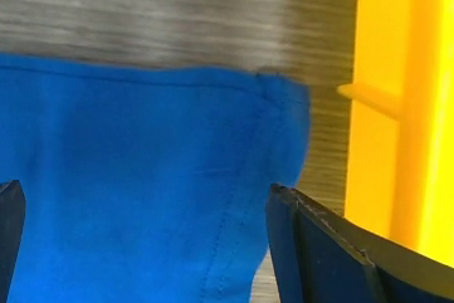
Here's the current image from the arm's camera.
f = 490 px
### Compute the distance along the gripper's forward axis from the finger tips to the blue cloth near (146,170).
1.7 centimetres

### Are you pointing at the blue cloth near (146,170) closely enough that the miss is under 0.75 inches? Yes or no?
yes

